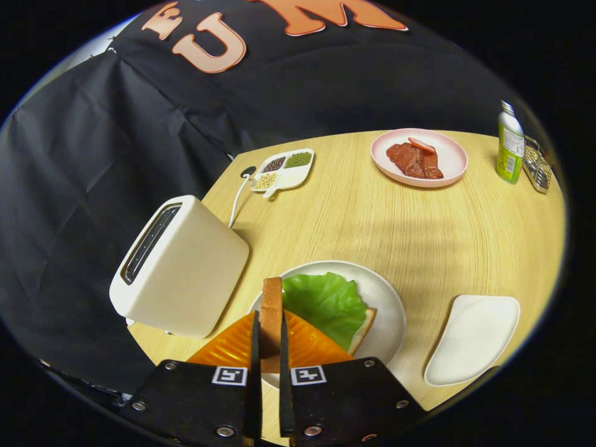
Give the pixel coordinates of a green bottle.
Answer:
(510, 144)

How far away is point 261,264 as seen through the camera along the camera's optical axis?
1.096 ft

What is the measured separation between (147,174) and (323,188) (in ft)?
2.803

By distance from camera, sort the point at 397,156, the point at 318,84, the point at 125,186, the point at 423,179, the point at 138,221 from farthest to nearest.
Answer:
the point at 138,221 → the point at 125,186 → the point at 318,84 → the point at 397,156 → the point at 423,179

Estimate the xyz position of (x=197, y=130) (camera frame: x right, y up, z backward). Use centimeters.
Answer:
(-47.8, 54.2, -81.9)

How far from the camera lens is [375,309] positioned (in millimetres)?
199

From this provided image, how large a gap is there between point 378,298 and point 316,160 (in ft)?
1.296

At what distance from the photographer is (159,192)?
0.814 metres

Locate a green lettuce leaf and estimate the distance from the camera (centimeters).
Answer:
(327, 302), 21.6 centimeters

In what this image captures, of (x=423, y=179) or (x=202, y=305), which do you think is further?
(x=423, y=179)

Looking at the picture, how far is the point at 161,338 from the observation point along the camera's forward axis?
28.6cm

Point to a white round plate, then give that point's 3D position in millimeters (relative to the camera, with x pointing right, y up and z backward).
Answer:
[392, 298], at (105, -89, -189)

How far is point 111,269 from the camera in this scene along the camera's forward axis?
0.597m

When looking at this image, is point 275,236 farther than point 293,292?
Yes

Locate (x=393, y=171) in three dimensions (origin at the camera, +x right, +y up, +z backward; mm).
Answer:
(168, 103, -318)

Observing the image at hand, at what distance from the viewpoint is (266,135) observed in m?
0.821

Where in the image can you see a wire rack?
[538,166]

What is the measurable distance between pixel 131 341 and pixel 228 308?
942mm

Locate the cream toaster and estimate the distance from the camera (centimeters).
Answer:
[180, 267], 22.2 centimeters

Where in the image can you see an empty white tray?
(473, 339)

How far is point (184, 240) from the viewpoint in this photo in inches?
9.02

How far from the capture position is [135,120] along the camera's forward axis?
606 millimetres

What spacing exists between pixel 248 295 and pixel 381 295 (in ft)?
0.660
